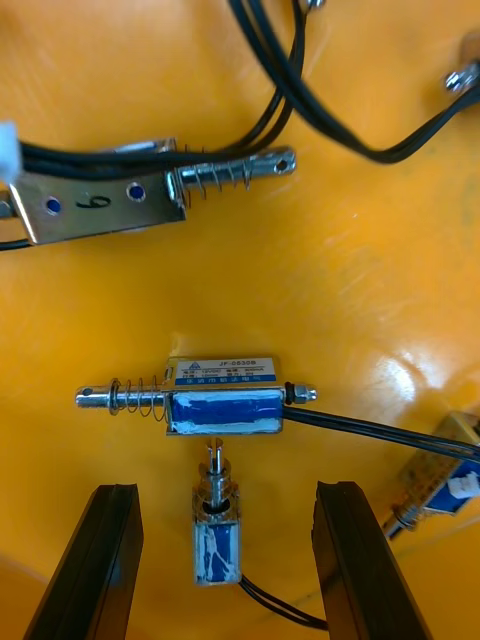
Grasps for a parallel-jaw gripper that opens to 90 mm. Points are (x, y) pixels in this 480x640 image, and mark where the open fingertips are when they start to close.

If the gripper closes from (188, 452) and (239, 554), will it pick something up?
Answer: No

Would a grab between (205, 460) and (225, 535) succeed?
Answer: No

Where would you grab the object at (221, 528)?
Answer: [[157, 504], [273, 495]]

